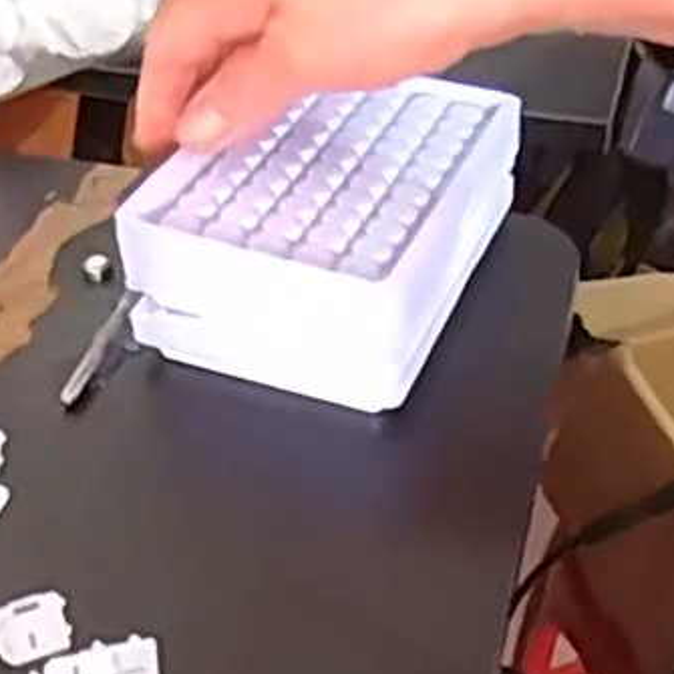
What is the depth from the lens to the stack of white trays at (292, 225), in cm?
43.1
